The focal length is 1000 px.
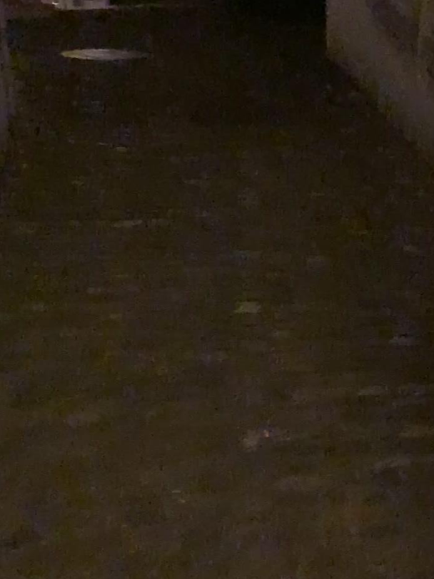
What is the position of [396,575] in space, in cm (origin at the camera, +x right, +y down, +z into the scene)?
(37, 58, 200)

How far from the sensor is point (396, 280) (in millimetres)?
3511

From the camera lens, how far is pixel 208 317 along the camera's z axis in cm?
327

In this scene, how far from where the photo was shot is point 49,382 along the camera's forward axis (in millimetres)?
2857

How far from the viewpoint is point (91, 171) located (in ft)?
16.1

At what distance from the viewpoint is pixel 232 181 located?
475cm

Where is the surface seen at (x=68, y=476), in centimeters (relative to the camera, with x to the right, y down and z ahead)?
(-36, 45, 240)

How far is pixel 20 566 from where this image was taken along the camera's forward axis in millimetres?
2084

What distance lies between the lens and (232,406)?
2704 millimetres

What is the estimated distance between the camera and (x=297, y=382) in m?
2.82

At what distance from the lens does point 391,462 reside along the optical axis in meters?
2.40
